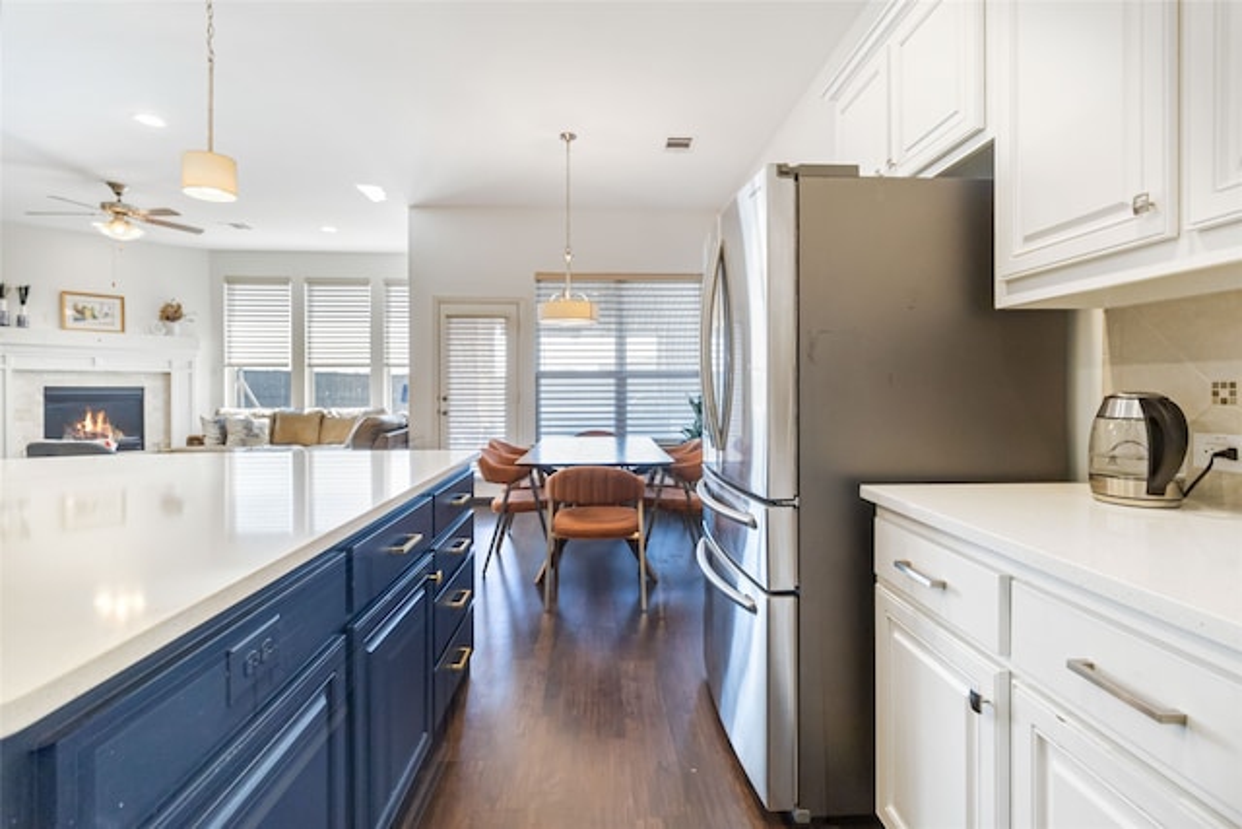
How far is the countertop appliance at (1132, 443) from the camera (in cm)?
116.5
